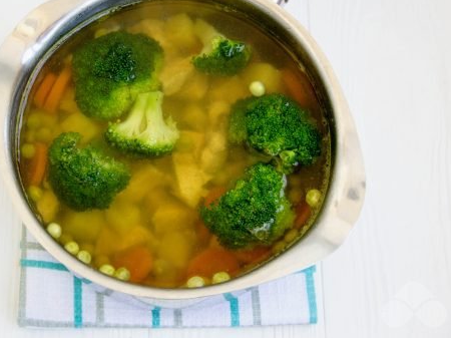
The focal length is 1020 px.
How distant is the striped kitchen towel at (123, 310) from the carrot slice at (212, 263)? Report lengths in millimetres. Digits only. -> 72
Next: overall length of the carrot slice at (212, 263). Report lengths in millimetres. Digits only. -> 25
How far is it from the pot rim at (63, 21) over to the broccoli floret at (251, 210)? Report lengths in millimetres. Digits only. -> 139
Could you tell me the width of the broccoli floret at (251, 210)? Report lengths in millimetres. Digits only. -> 44
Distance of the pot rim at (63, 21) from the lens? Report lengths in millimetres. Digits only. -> 538
